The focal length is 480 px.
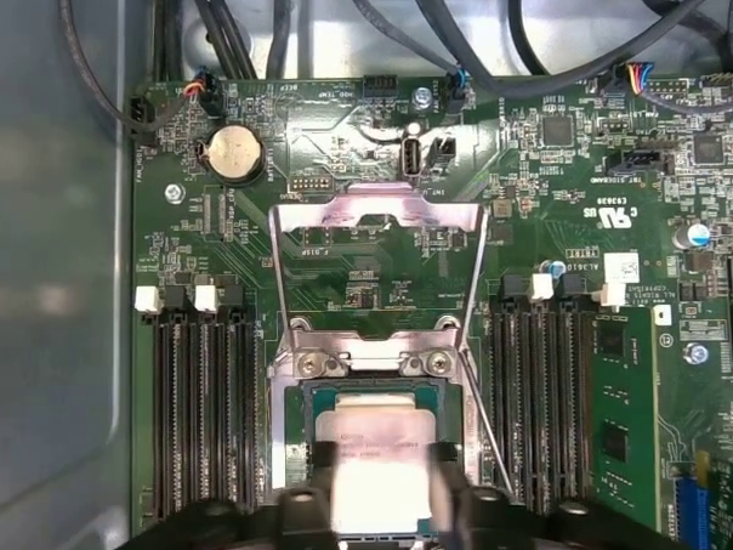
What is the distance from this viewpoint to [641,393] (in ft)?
0.494

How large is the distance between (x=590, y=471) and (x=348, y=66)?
0.597 feet

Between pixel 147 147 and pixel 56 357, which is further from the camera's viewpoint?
pixel 147 147

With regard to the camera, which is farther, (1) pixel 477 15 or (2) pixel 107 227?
(1) pixel 477 15

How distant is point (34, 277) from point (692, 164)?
8.91 inches

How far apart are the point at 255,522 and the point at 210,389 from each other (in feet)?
0.272

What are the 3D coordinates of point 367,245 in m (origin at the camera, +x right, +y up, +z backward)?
(0.000, 0.011, -0.181)

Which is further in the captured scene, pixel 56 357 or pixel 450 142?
pixel 450 142

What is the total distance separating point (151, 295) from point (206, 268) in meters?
0.024

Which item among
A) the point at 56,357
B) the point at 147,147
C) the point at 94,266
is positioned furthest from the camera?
the point at 147,147

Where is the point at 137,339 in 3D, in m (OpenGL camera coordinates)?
(-0.085, -0.024, -0.176)

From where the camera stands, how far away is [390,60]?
199mm

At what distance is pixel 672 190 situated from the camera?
184 millimetres

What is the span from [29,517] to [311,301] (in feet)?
0.340

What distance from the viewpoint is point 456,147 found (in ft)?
0.603

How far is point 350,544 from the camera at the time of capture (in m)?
0.170

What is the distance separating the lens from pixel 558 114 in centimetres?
18.6

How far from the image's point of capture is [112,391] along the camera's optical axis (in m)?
0.169

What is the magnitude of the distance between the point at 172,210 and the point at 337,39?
98 millimetres

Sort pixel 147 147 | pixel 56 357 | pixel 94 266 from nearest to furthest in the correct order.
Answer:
pixel 56 357, pixel 94 266, pixel 147 147

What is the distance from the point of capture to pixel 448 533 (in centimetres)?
11.7

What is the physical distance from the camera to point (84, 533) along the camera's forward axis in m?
0.152

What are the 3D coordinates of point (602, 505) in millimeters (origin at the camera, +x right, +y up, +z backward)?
(53, -51, -107)
